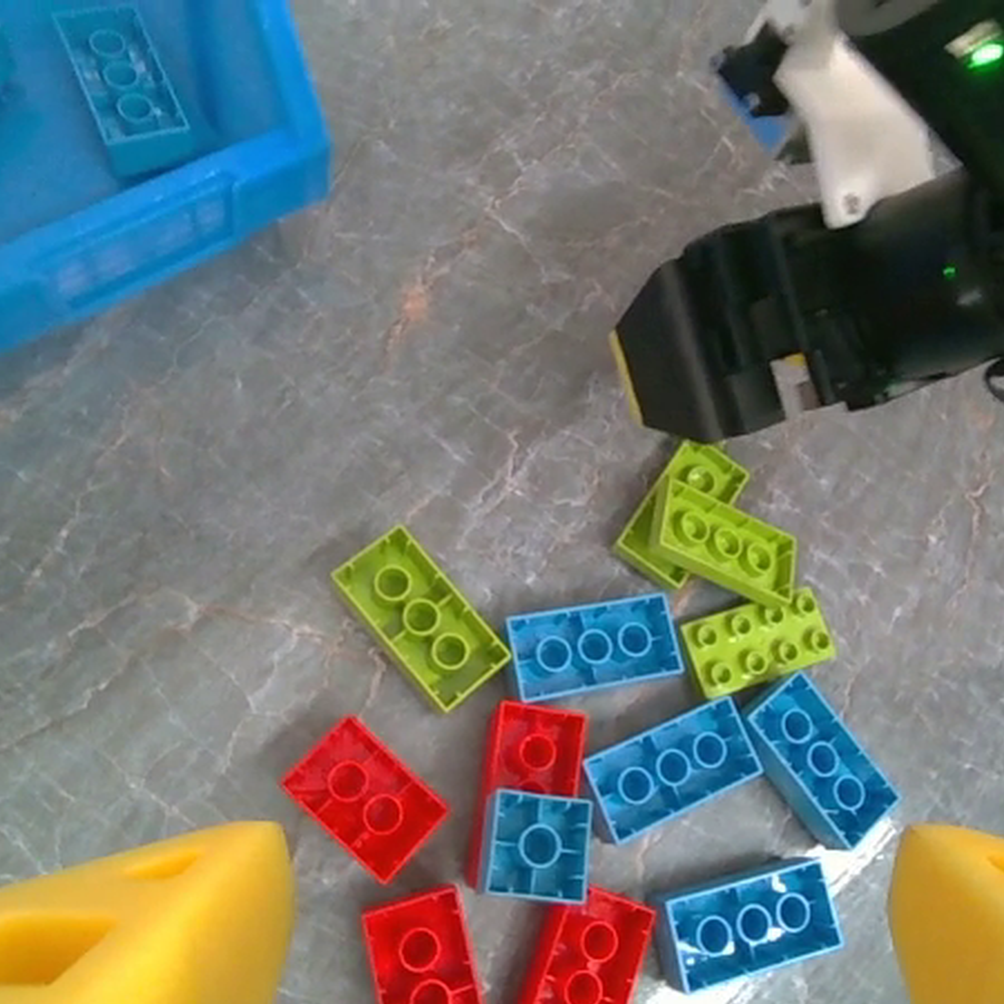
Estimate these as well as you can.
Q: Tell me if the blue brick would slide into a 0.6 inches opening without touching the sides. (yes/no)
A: no
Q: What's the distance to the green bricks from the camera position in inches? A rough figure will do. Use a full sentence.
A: Measured from the camera, the green bricks are 14 inches away.
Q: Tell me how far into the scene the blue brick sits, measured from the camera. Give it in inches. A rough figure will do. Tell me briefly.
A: The depth at the blue brick is 12 inches.
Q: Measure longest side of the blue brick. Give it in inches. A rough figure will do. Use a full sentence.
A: The estimate for the length of the blue brick is 3 inches.
